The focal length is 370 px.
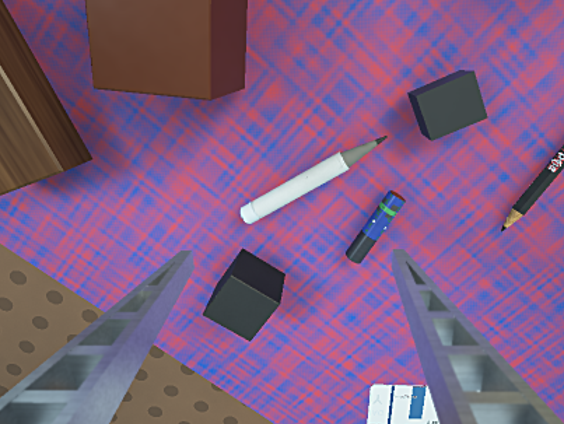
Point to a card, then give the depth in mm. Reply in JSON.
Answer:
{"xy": [402, 416], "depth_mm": 257}

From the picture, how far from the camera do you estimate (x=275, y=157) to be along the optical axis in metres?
0.198

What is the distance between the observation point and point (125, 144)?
8.03 inches

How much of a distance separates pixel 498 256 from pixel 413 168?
0.075 metres

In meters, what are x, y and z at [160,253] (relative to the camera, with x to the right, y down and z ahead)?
(-0.070, 0.024, 0.228)

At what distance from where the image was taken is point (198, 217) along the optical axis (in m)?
0.216

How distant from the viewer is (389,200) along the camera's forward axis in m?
0.190

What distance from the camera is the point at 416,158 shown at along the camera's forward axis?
0.190m

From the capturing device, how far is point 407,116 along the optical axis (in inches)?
7.17

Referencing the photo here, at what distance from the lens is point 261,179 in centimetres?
20.3

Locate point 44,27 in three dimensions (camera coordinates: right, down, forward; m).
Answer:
(-0.113, -0.089, 0.185)

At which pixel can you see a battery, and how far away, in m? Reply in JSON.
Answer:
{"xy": [375, 227], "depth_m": 0.196}

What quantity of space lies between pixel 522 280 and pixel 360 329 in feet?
0.331

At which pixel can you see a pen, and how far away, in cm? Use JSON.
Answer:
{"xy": [305, 182], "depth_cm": 19.1}

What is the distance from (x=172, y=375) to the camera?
26.4 cm

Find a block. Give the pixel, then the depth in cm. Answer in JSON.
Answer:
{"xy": [245, 295], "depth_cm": 19.7}
